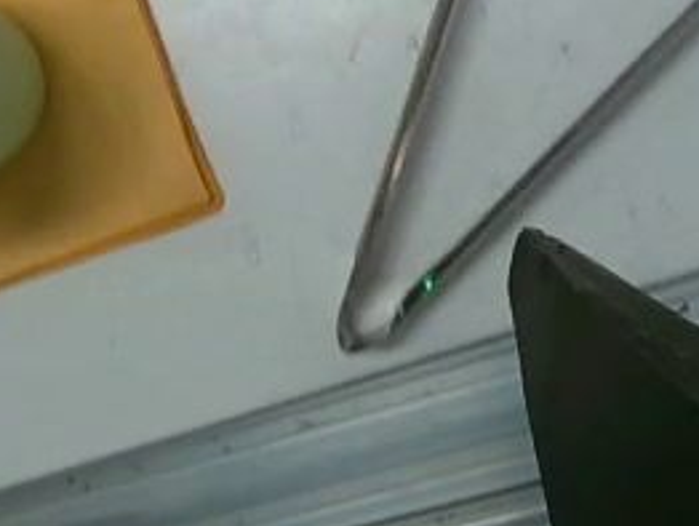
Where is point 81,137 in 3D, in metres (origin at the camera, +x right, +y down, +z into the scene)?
(-0.102, -0.048, 0.389)

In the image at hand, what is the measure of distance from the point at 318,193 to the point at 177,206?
0.053 meters

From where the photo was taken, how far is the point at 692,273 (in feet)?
1.180

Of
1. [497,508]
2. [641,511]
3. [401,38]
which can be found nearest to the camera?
[641,511]

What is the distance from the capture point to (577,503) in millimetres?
125

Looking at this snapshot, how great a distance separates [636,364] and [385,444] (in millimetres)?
295

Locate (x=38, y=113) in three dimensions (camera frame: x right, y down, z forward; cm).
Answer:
(-11.7, -5.6, 38.2)

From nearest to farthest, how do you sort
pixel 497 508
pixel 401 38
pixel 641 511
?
pixel 641 511, pixel 401 38, pixel 497 508

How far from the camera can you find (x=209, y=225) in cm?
38.9

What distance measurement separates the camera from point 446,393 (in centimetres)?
38.5

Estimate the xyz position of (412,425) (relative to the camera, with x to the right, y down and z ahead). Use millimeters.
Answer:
(22, 58, 390)

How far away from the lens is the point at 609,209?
360mm

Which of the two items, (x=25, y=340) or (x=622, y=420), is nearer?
(x=622, y=420)

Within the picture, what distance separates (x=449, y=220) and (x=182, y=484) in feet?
0.481

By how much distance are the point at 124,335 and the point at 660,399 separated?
32.5 cm

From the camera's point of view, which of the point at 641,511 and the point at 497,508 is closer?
the point at 641,511

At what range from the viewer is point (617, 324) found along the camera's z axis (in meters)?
0.111

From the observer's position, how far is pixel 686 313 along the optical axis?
369 millimetres

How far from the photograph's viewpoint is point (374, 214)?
37.4 centimetres

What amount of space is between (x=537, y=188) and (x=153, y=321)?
151mm

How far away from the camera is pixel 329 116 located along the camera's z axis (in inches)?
14.68

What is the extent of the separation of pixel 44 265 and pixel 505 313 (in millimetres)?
175

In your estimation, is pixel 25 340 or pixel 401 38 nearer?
pixel 401 38
